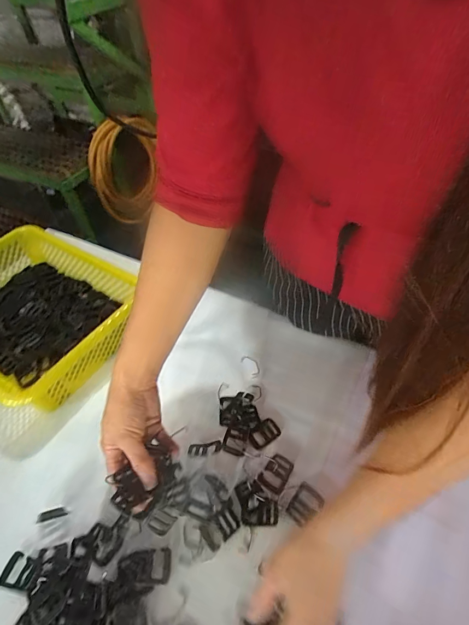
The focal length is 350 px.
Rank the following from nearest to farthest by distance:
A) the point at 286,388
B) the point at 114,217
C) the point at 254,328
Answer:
the point at 286,388
the point at 254,328
the point at 114,217

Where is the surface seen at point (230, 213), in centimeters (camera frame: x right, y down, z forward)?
(-0.4, -9.9, 35.5)

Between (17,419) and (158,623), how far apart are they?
1.091 ft

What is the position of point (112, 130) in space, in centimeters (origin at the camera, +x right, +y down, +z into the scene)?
(-44.9, -67.1, 130.2)

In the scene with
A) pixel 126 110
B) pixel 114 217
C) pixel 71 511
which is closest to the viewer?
pixel 71 511

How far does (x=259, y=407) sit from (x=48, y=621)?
32.1 cm

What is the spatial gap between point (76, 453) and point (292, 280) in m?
0.388

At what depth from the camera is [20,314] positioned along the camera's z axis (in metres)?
0.647

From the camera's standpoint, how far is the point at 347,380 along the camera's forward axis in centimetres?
51.7

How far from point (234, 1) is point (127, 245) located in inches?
58.20

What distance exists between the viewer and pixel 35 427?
1.688 ft

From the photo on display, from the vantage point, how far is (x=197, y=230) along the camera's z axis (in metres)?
0.366

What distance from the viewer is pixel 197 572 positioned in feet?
1.260

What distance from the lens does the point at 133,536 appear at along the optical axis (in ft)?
1.332

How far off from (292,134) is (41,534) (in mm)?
507

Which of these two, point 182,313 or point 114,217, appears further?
point 114,217

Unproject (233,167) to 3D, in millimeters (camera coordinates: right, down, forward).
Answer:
(-1, -126, 305)

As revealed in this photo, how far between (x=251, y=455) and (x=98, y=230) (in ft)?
4.355

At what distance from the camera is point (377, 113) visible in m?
0.207

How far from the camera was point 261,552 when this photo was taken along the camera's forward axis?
0.392 metres

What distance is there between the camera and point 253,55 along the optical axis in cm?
21.2

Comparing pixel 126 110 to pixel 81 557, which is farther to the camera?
pixel 126 110

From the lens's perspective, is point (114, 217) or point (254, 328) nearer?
point (254, 328)
